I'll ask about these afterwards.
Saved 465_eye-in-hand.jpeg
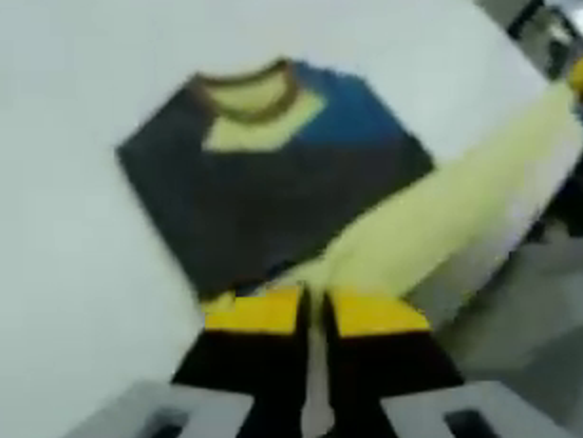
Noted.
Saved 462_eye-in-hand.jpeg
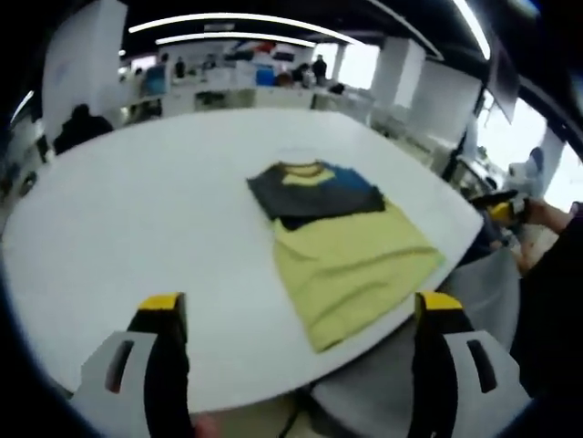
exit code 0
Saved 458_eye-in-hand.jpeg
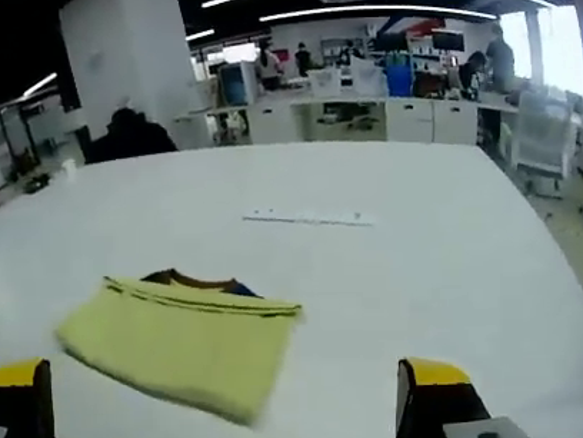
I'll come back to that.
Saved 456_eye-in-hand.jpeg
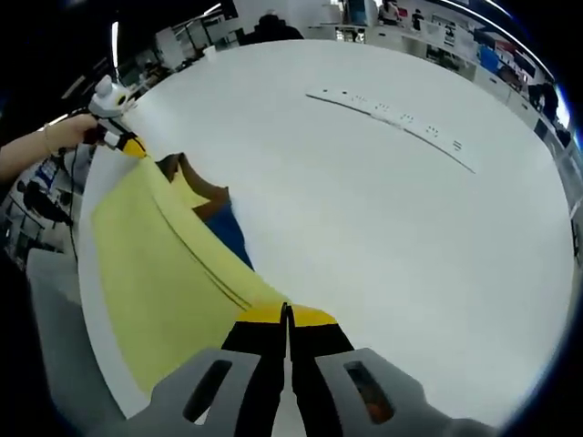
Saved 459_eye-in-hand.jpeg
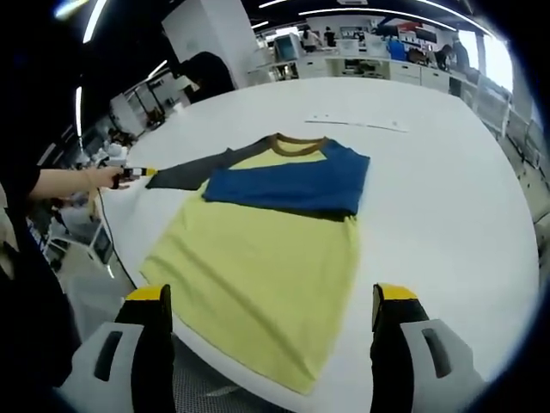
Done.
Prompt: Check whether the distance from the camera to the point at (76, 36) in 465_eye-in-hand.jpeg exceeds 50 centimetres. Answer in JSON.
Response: {"value": false}

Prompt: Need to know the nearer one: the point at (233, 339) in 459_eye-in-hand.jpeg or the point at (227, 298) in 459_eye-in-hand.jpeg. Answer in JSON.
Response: {"value": "point at (233, 339) in 459_eye-in-hand.jpeg"}

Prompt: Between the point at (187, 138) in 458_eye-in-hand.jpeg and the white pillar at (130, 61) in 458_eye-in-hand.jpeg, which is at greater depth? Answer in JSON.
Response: {"value": "point at (187, 138) in 458_eye-in-hand.jpeg"}

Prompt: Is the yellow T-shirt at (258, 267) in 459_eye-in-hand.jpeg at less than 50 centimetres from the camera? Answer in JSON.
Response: {"value": true}

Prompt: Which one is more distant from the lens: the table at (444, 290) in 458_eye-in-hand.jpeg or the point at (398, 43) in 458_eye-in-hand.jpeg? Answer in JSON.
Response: {"value": "point at (398, 43) in 458_eye-in-hand.jpeg"}

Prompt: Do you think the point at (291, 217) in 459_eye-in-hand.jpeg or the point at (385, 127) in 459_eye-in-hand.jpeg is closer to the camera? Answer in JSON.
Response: {"value": "point at (291, 217) in 459_eye-in-hand.jpeg"}

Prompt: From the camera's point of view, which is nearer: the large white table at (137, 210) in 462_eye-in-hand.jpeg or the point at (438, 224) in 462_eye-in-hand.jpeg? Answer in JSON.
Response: {"value": "large white table at (137, 210) in 462_eye-in-hand.jpeg"}

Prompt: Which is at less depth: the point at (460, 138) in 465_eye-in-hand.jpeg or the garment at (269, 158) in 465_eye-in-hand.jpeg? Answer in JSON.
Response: {"value": "garment at (269, 158) in 465_eye-in-hand.jpeg"}

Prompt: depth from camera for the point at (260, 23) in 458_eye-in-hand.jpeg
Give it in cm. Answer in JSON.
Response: {"value_cm": 565.7}

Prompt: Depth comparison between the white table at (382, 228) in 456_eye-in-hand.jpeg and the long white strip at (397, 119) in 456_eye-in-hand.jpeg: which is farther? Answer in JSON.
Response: {"value": "long white strip"}

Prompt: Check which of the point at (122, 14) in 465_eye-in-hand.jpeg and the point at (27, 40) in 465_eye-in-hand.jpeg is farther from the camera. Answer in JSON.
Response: {"value": "point at (122, 14) in 465_eye-in-hand.jpeg"}

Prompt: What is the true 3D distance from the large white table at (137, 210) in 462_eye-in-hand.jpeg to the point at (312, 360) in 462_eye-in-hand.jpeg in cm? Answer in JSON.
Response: {"value_cm": 43.2}

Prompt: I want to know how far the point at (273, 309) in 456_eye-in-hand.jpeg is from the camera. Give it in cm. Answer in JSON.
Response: {"value_cm": 9.5}

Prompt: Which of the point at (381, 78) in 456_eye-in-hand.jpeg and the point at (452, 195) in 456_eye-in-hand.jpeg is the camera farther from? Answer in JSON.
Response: {"value": "point at (381, 78) in 456_eye-in-hand.jpeg"}

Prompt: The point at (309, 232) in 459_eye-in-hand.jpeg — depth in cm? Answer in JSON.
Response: {"value_cm": 25.0}

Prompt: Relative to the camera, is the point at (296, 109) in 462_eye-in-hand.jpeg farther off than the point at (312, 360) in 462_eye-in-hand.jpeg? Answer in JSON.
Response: {"value": true}

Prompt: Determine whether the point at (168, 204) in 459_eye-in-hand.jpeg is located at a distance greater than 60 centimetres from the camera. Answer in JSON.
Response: {"value": false}

